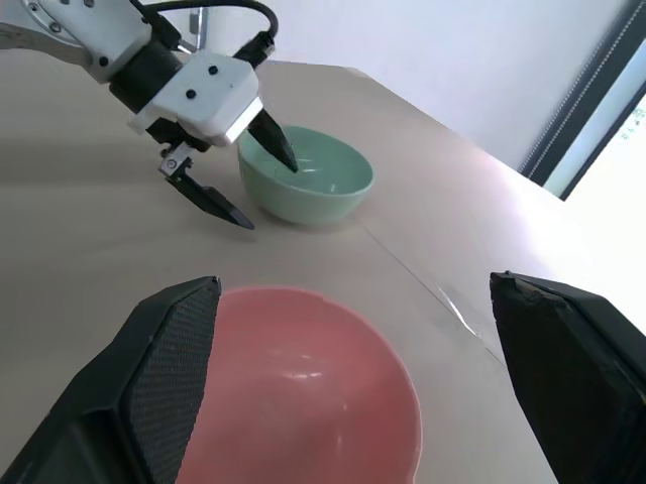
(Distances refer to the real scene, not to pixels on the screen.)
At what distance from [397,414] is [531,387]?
0.149 metres

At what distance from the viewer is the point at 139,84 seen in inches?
9.52

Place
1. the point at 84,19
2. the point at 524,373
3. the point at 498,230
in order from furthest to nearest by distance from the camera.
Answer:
the point at 498,230, the point at 84,19, the point at 524,373

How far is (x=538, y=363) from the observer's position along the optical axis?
7.8cm

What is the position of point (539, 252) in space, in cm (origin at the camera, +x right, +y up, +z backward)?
(26.7, -1.3, -47.5)

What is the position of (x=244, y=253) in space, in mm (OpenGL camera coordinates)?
(-58, -9, -315)

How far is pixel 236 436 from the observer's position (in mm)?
212

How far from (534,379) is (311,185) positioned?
0.360 metres

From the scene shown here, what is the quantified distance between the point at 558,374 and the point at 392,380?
16.2 cm

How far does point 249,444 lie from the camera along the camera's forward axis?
211 mm

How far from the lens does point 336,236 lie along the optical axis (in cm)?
37.9

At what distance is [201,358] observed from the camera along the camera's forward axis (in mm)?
87

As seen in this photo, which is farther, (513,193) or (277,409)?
(513,193)

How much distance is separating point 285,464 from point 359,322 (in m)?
0.087

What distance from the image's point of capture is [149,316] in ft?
0.243

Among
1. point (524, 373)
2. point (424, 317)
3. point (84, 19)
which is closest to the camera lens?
point (524, 373)

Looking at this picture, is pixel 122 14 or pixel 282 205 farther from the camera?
pixel 282 205

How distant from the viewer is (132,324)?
0.072m

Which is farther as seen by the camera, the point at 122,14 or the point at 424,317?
the point at 424,317

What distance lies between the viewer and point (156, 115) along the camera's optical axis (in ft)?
0.766

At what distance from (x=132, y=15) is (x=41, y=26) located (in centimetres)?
4.8

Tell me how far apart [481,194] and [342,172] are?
24.8 cm

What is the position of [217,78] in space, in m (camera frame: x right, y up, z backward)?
(-0.058, 0.095, -0.230)
